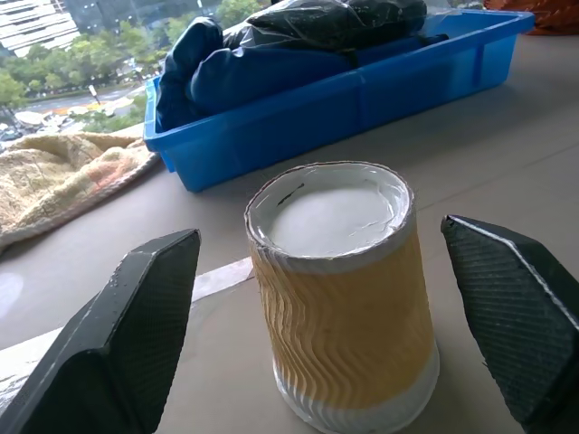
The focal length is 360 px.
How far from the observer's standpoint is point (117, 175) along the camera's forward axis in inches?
14.24

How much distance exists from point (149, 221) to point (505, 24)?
0.35 meters

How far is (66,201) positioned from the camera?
337 millimetres

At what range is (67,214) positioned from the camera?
332 mm

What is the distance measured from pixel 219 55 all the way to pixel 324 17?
10.6 centimetres

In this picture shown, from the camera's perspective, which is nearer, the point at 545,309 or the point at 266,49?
the point at 545,309

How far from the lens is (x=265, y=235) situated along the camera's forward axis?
107 millimetres

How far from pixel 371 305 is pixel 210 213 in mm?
210

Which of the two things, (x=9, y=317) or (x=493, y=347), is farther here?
(x=9, y=317)

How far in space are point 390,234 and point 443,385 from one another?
8.1 centimetres

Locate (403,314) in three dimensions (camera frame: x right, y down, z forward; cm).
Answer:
(3.5, 3.0, 10.9)

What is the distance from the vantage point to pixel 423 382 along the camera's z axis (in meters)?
0.13

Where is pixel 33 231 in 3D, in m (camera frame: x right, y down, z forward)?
(-0.229, 0.012, 0.314)

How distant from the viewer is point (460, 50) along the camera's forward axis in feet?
1.00

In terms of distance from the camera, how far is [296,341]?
11.2cm

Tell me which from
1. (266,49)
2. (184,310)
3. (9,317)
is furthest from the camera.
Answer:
(266,49)

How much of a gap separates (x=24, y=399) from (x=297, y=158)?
0.29m

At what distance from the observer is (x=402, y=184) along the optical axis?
109 millimetres

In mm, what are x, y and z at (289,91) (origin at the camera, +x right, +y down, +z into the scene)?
(-1, -101, 285)

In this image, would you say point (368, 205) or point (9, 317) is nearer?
point (368, 205)

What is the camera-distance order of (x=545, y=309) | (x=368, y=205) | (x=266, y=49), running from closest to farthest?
(x=545, y=309)
(x=368, y=205)
(x=266, y=49)

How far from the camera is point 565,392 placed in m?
0.06

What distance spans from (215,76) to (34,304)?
213mm
